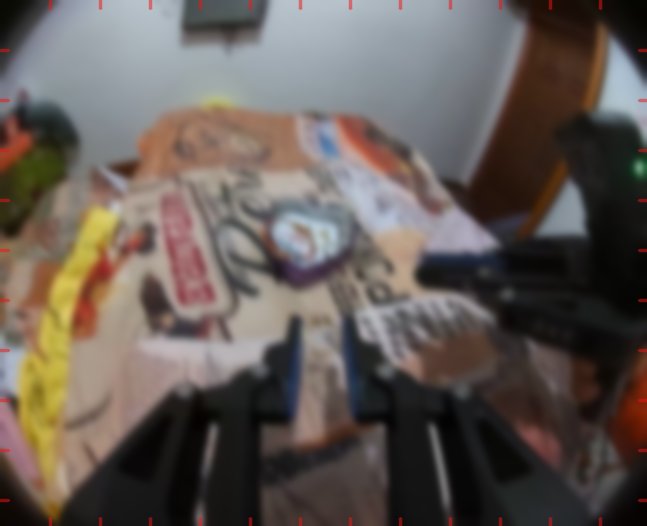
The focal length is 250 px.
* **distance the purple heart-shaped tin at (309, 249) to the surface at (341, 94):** 1362 millimetres.
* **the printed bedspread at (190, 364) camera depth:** 162 millimetres.
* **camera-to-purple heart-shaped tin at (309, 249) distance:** 259 millimetres.
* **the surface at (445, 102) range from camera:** 1385 millimetres.
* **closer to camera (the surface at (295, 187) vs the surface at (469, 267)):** The surface at (469, 267).
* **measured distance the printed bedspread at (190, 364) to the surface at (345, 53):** 1514 millimetres.
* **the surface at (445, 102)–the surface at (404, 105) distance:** 365 millimetres.
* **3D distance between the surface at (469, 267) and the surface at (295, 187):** 285 millimetres.
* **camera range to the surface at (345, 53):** 1019 millimetres.
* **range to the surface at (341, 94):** 1220 millimetres.
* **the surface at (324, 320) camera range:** 219 millimetres.
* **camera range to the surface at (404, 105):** 1360 millimetres.
